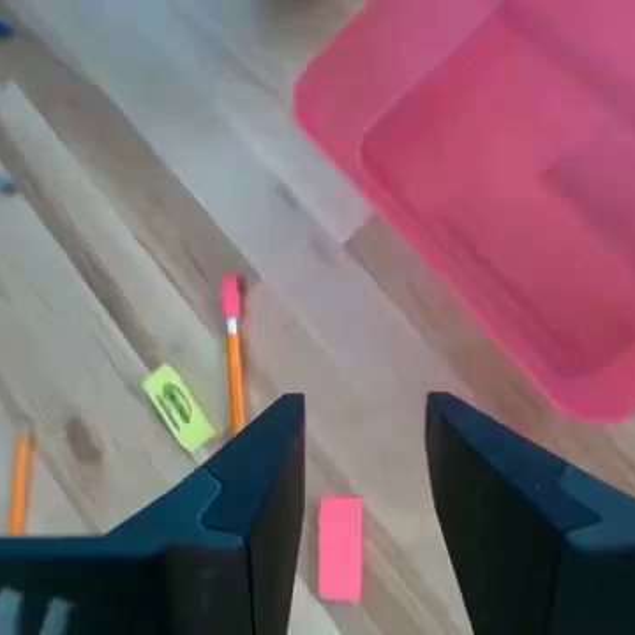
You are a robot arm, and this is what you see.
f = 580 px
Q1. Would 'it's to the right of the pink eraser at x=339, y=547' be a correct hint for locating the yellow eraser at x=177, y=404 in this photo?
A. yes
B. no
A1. B

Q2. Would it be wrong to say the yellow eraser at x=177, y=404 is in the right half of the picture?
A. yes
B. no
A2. A

